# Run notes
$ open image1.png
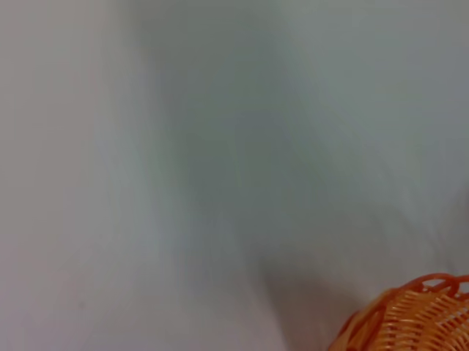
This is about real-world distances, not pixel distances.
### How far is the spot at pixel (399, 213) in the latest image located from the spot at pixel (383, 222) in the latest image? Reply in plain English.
That's roughly 1.7 centimeters.

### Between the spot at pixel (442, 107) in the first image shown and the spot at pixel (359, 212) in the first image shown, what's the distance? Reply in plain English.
Roughly 13.0 centimeters.

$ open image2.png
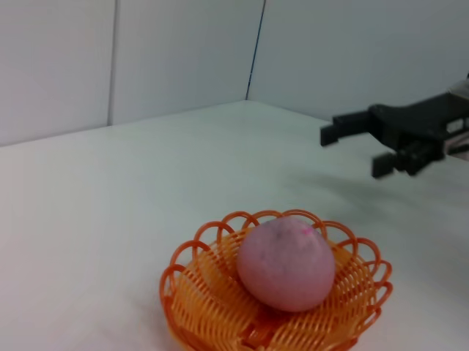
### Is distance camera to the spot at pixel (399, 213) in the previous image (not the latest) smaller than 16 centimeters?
no

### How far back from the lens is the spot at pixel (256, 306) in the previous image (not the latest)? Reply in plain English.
About 25.1 centimeters.

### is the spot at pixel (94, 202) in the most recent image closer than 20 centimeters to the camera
no

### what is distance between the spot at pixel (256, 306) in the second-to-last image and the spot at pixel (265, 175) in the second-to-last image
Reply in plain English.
Approximately 7.7 centimeters.

